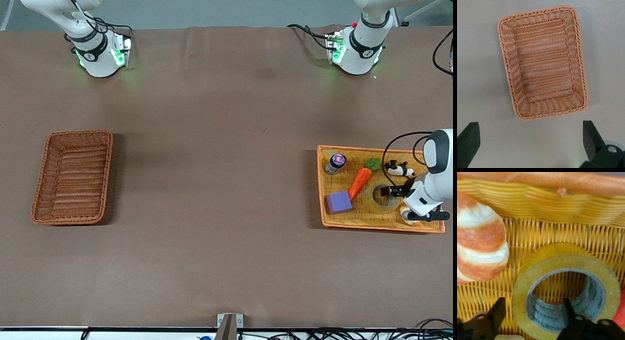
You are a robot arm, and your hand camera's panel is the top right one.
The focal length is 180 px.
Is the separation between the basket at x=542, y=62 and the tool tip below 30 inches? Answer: Yes
